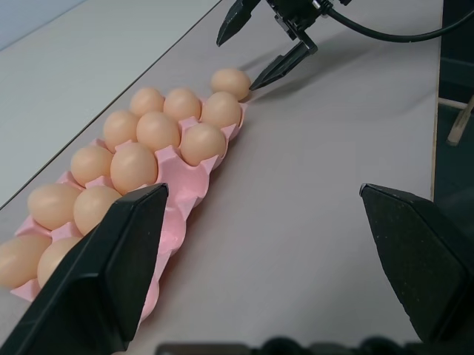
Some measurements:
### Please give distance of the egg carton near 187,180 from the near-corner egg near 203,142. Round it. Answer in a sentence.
The near-corner egg near 203,142 lies at a distance from the egg carton near 187,180 of about 3 cm.

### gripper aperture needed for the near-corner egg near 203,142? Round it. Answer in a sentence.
From the image, the width of the near-corner egg near 203,142 is estimated at 4 cm.

